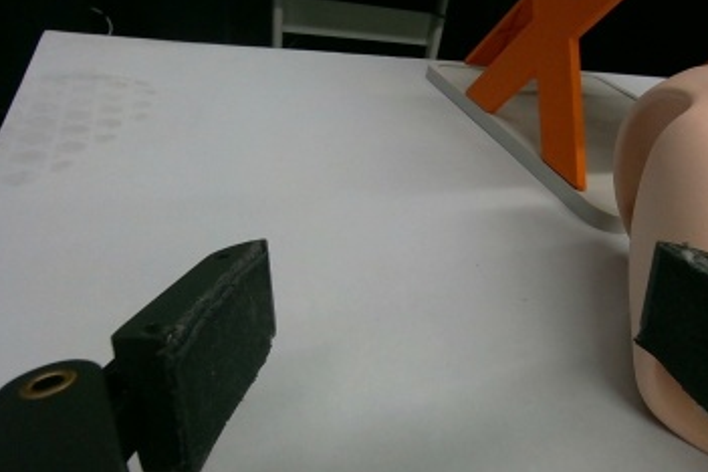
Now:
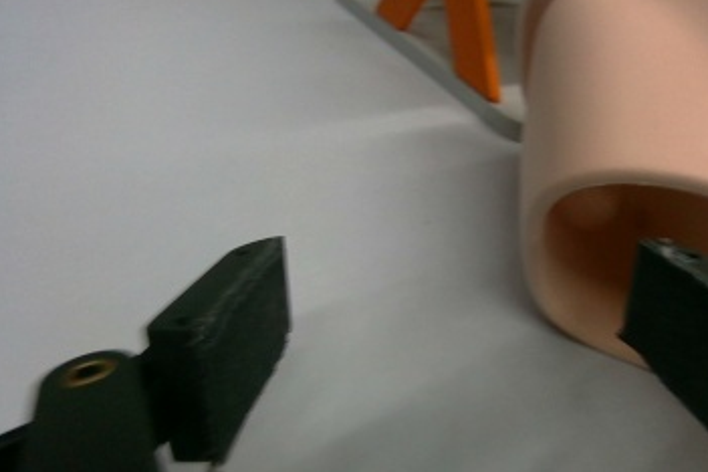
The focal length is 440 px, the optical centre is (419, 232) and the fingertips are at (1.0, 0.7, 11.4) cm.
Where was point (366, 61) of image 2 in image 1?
[457, 138]
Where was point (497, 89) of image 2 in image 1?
[583, 178]
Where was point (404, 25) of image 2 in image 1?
[494, 108]
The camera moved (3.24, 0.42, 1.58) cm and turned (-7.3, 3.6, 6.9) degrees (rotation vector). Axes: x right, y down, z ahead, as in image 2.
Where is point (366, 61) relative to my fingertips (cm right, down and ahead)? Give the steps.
In image 1: (457, 138)
Lens distortion: small
With the camera's turn undone = (457, 138) rotated by (7.3, -3.6, -6.9) degrees = (415, 75)
Parallax in x = 415 - 366 = 49 px
Pixels from centre = 415 - 419 = -4 px
Depth = (focal length · move right - pixels from centre · move ahead) / parallax = (440 · 3.24 - (-4) · 1.58) / 49 = (1425.6 - (-6.32)) / 49 = 1431.92 / 49 = 29.2 cm
Right of the camera = (x - centre x) · depth / focal length = (366 - 419) · 29.2 / 440 = -3.5 cm
Down from the camera = (y - centre y) · depth / focal length = (61 - 232) · 29.2 / 440 = -11.3 cm
Offset = (right, down, depth) - fingertips = (-3.5, -11.3, 29.2) - (1.0, 0.7, 11.4) = (-4.5, -12.0, 17.8) cm
Between the fingers? no
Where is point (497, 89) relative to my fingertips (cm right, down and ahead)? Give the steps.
In image 1: (583, 178)
Lens distortion: small
With the camera's turn undone = (583, 178) rotated by (7.3, -3.6, -6.9) degrees = (545, 104)
Parallax in x = 545 - 497 = 48 px
Pixels from centre = 545 - 419 = 126 px
Depth = (focal length · move right - pixels from centre · move ahead) / parallax = (440 · 3.24 - 126 · 1.58) / 48 = (1425.6 - 199.08) / 48 = 1226.52 / 48 = 25.6 cm
Right of the camera = (x - centre x) · depth / focal length = (497 - 419) · 25.6 / 440 = 4.5 cm
Down from the camera = (y - centre y) · depth / focal length = (89 - 232) · 25.6 / 440 = -8.3 cm
Offset = (right, down, depth) - fingertips = (4.5, -8.3, 25.6) - (1.0, 0.7, 11.4) = (3.5, -9.0, 14.2) cm
Between the fingers? no
